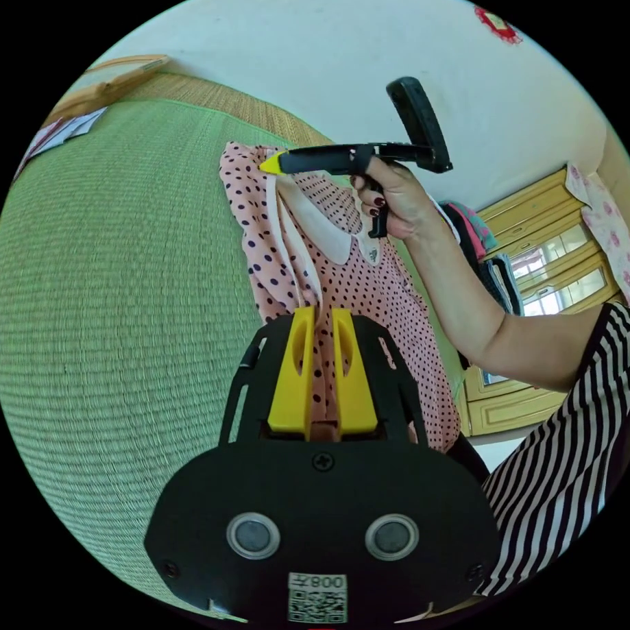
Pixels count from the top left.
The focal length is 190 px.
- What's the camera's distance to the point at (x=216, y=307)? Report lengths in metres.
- 0.163 m
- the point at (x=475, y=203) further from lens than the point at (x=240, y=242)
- yes
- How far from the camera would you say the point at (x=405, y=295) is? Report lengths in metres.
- 0.453 m
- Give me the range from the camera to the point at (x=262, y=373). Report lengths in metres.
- 0.080 m
